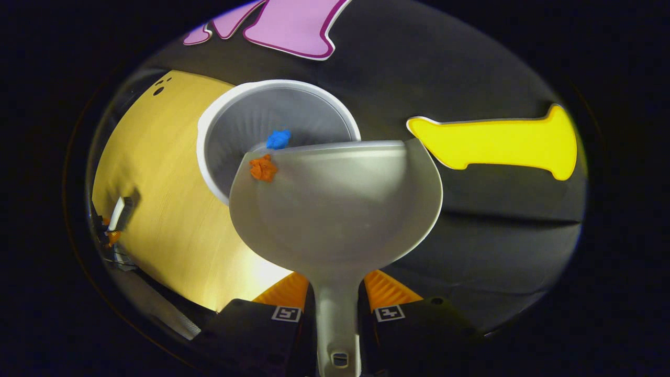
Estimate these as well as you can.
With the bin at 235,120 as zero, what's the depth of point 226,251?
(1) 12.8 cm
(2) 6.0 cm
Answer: 1
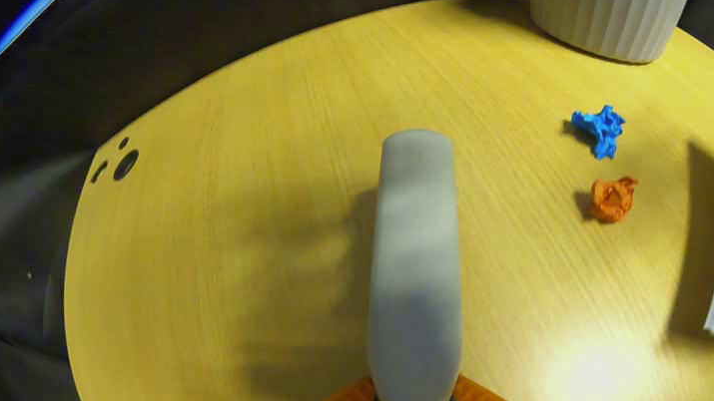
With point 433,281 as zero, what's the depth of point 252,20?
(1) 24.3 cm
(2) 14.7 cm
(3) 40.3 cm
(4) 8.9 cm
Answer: 1
